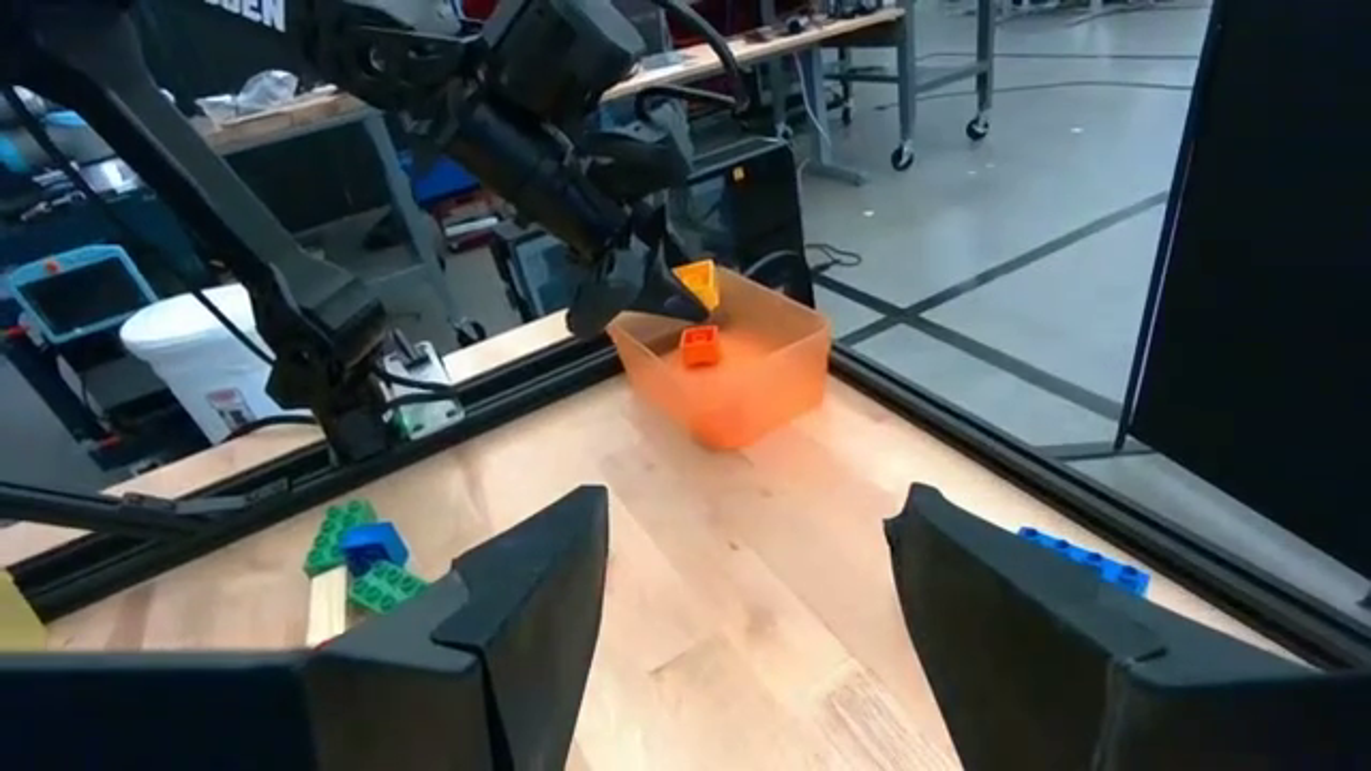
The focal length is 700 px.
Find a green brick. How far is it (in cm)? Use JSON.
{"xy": [354, 512], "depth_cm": 51.5}
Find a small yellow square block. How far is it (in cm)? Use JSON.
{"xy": [697, 277], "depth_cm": 52.5}
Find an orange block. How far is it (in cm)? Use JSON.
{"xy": [701, 354], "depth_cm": 63.3}
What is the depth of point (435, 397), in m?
0.62
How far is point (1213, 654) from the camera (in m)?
0.06
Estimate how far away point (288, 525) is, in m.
0.55
